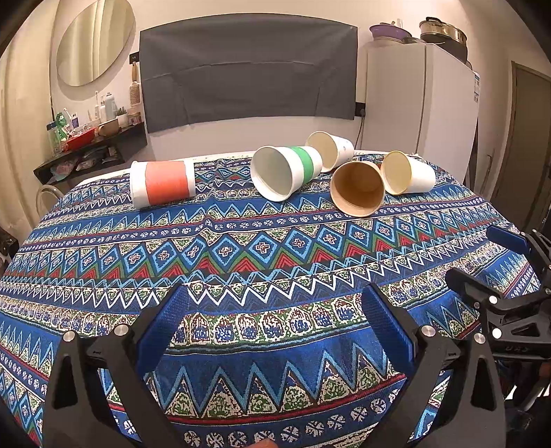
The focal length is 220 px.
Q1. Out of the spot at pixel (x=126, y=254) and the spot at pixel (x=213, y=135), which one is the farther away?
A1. the spot at pixel (x=213, y=135)

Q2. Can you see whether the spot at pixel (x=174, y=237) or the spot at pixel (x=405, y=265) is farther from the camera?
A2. the spot at pixel (x=174, y=237)

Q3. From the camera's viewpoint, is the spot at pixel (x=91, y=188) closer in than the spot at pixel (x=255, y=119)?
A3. yes

